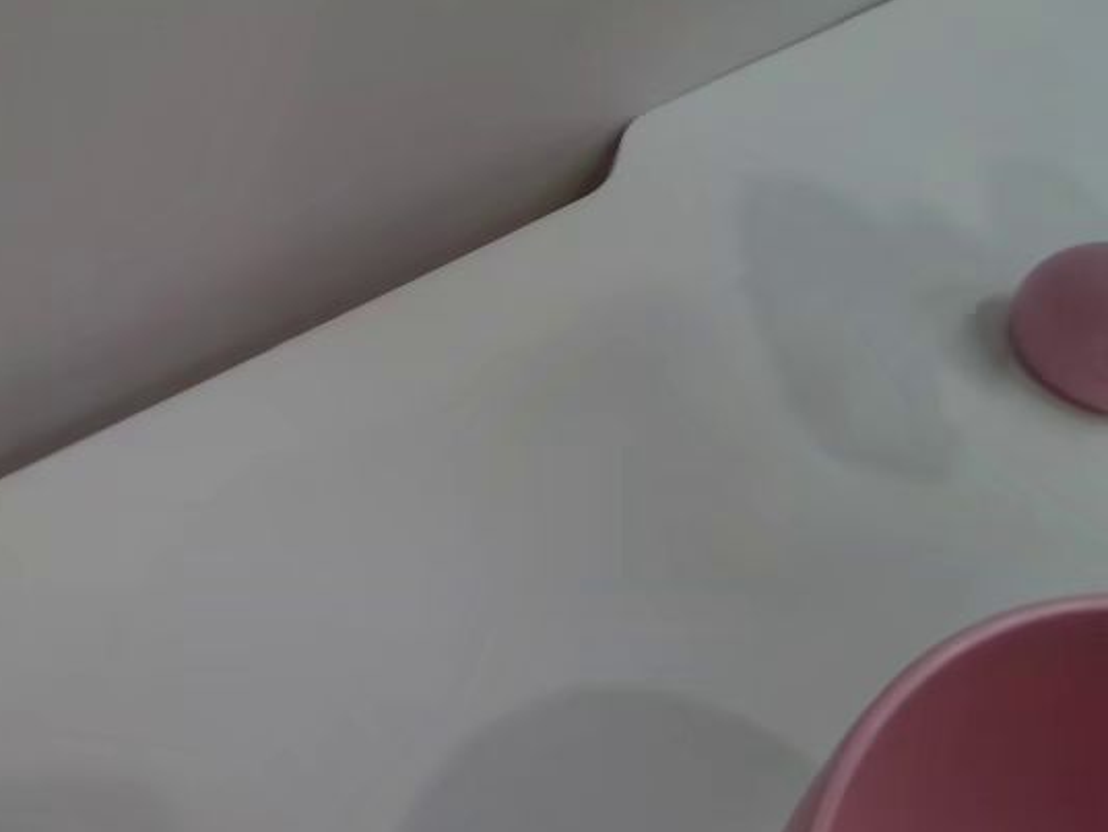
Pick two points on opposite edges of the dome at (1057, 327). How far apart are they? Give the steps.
Actual size ≈ 5.1 cm
Endpoints: (1057, 254), (1057, 395)
Apparent size = 395 - 254 = 141 px
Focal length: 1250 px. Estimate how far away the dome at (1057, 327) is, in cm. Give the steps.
Distance = focal length * actual size / apparent size = 1250 * 5.1 / 141 = 45.2 cm
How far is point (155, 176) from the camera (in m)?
0.35
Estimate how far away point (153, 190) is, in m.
0.35
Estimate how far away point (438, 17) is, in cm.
38.7
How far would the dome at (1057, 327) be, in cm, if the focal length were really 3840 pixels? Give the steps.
Distance = focal length * actual size / apparent size = 3840 * 5.1 / 141 = 138.9 cm
